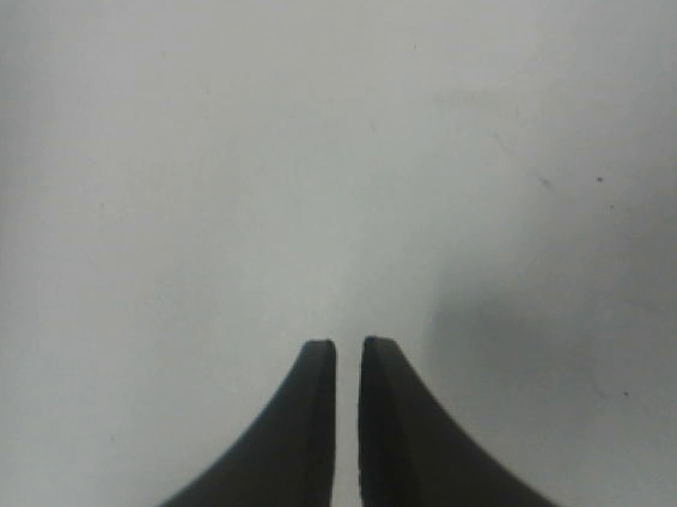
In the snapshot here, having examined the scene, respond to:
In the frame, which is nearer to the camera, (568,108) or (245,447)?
(245,447)

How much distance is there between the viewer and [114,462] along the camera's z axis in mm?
219

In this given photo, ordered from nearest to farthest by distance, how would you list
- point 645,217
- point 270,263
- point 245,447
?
point 245,447, point 645,217, point 270,263

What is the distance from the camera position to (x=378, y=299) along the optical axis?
0.643 ft

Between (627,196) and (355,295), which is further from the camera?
(355,295)

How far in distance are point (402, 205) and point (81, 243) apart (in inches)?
4.72

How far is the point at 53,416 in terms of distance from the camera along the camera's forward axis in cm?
22.5

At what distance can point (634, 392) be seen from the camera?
0.178 m

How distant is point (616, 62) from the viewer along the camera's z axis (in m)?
0.179

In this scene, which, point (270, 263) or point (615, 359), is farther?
point (270, 263)

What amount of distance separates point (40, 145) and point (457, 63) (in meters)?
0.158

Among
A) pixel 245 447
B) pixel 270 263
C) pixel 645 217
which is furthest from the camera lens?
pixel 270 263

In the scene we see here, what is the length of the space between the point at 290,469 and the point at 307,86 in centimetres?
15.4

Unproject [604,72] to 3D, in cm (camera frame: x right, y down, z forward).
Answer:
(8.1, -5.5, 18.0)

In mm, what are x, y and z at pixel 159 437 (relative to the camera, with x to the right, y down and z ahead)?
(-63, 64, 215)

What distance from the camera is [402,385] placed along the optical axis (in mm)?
97

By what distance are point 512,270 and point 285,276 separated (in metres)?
0.074

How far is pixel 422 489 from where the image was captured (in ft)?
0.229

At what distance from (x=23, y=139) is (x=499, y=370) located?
7.62 inches

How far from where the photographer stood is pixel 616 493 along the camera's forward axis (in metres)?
0.179

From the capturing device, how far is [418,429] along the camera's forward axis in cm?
8.5

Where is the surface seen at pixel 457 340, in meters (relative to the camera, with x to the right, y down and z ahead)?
(0.038, 0.027, 0.190)

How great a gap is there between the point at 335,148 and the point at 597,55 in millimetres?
86
